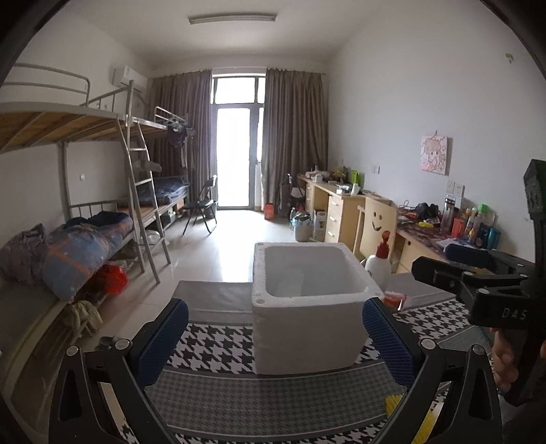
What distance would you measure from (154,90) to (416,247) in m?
4.44

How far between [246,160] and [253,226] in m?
1.38

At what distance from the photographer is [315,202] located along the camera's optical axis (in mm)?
2664

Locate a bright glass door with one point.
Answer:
[235, 153]

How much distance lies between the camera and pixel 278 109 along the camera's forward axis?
3199 mm

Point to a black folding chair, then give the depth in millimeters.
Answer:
(202, 204), 2859 millimeters

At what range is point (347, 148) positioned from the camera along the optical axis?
277.7 centimetres

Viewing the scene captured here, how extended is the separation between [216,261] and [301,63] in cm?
373.1

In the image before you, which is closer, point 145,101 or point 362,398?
point 362,398

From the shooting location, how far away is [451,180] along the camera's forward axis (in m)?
1.07

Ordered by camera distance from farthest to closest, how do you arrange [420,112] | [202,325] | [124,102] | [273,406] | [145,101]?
[145,101] → [124,102] → [420,112] → [202,325] → [273,406]

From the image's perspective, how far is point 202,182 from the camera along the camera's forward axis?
3.46 metres

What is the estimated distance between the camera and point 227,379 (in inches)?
10.87

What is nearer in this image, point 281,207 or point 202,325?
point 202,325

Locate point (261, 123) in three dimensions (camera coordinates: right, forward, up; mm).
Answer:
(-232, 3402, 2069)

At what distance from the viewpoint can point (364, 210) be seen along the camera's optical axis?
137.3 cm

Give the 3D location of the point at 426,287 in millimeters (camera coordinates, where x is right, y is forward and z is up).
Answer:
(467, 510, -150)

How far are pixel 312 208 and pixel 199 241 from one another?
1539 mm

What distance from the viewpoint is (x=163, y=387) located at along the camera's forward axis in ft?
0.78
